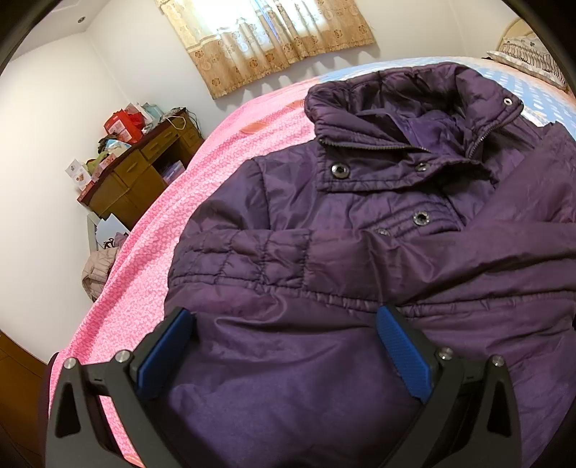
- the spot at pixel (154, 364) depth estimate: 68 millimeters.
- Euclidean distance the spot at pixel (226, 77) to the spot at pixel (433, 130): 1886 millimeters.
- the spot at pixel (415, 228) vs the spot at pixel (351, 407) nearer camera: The spot at pixel (351, 407).
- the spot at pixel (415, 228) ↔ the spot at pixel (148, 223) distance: 361 millimeters.
